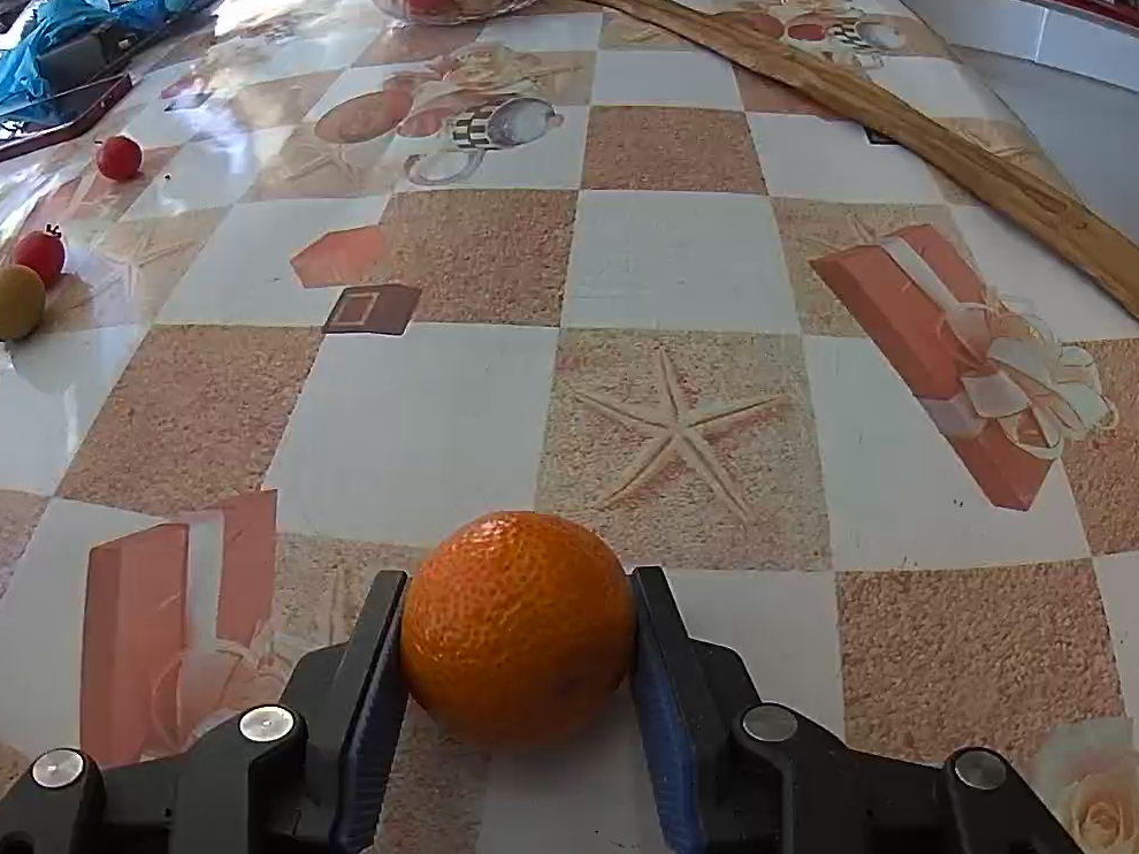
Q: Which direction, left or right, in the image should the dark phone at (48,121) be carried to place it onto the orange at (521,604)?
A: right
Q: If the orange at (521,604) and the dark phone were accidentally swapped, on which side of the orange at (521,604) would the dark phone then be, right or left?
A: right
